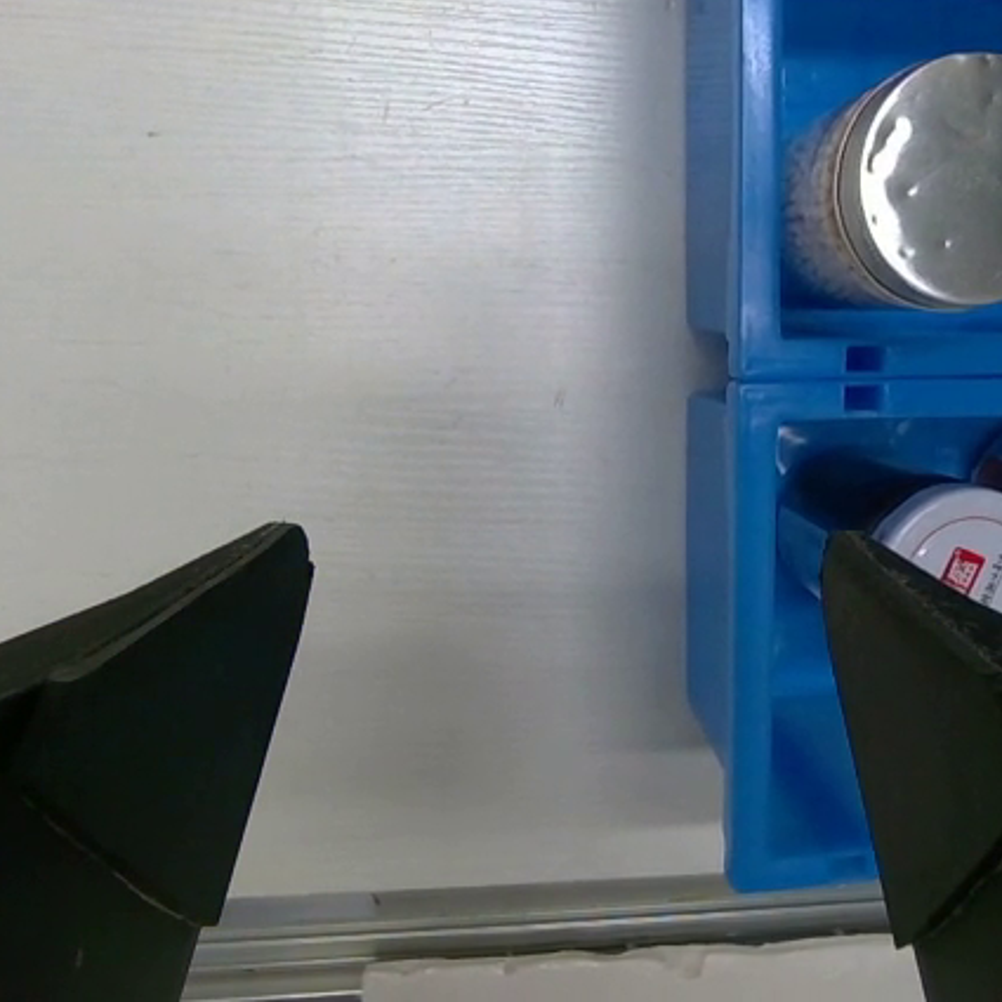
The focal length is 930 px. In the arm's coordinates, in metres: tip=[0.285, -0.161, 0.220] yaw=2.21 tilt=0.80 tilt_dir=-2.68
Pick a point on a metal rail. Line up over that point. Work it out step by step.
Metal rail: at (541, 918)
Going straight down, the gripper lands at: (486, 434)
Gap right in the picture ≈ 0.022 m
Gap up in the picture ≈ -0.206 m
Picture right, in the arm's axes = (cos(yaw), sin(yaw)) = (cos(2.21), sin(2.21)) = (-0.597, 0.803)
Picture up, in the arm's axes = (-sin(yaw), cos(yaw)) = (-0.803, -0.597)
Move = gap right × picture right + gap up × picture up = 0.022 × (-0.597, 0.803) + (-0.206) × (-0.803, -0.597) = (0.152, 0.141) m
Target = tip + move = (0.285, -0.161) + (0.152, 0.141) = (0.437, -0.020) m
Length of the move = √(0.152² + 0.141²) = 0.207 m
Lined up to begin with (within 0.02 m)? 0.207 ≥ 0.02, so no
